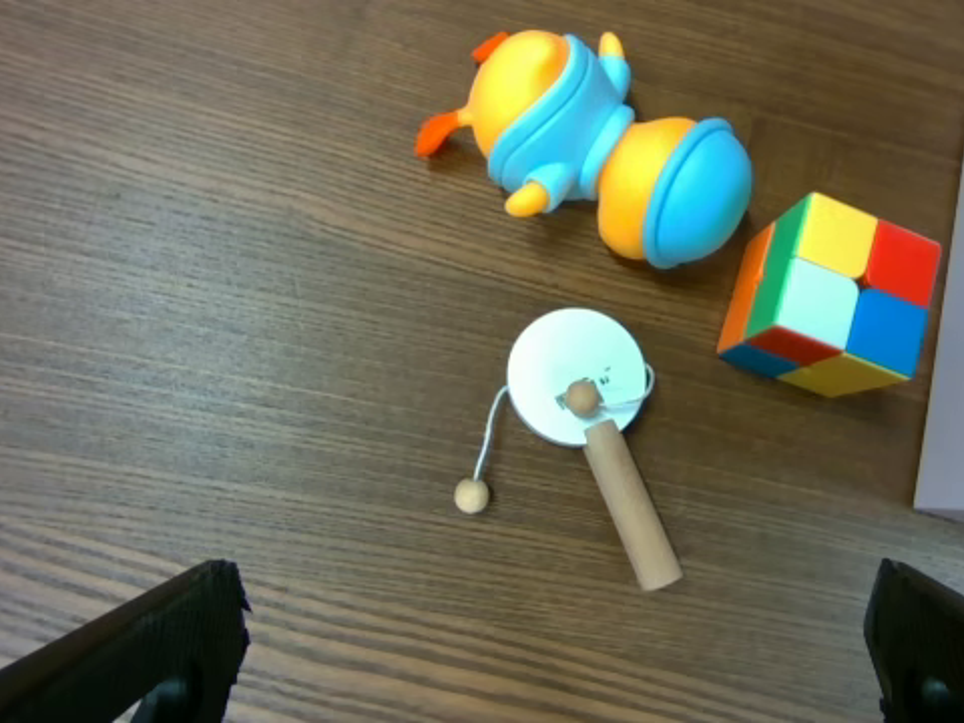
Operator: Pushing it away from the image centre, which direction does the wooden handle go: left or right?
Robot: right
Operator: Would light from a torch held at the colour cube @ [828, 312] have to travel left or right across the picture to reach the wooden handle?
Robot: left
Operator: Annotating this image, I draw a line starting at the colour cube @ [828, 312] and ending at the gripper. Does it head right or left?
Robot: left
